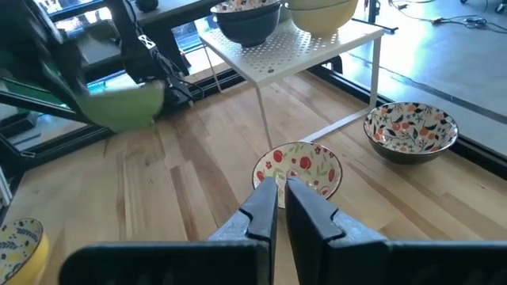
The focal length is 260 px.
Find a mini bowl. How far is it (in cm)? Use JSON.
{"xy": [319, 20], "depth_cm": 39.1}
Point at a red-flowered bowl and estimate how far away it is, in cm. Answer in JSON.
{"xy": [299, 159], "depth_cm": 39.9}
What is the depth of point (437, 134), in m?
0.379
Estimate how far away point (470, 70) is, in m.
1.987
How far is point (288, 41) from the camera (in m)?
0.449
